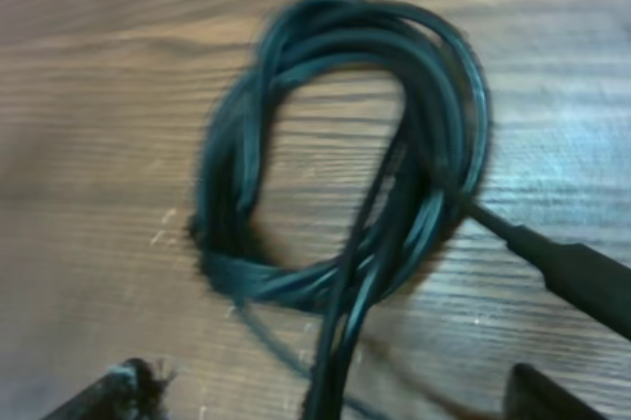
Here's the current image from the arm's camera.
1. In 3D, how far are the fingertips from the coil @ 343,147, in cm? A rough figure will do. Just the number.
11
